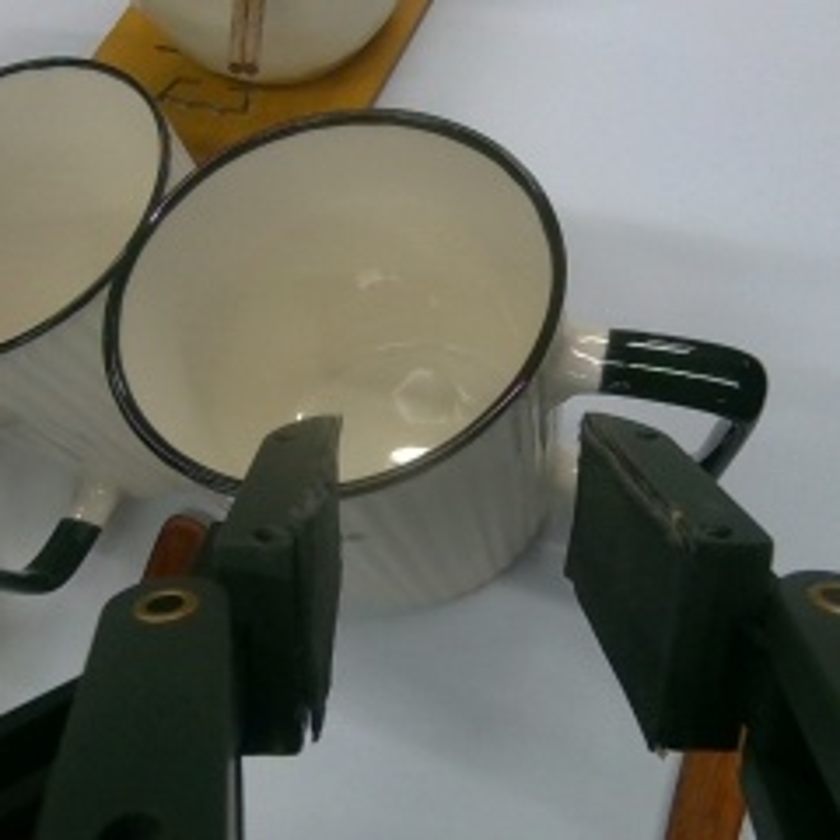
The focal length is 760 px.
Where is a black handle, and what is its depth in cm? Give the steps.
Pixel: (694, 376)
Opposite edges: (620, 329), (750, 429)
Apparent size = √((750 - 620)² + (429 - 329)²) = 164 px
Real size ≈ 2.9 cm
Depth = focal length × real size / apparent size = 760 × 2.9 / 164 = 13.4 cm
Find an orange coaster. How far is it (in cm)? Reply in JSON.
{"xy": [218, 110], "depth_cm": 30.4}
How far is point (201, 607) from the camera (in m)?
0.070
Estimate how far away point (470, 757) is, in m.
0.193
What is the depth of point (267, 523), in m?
0.078
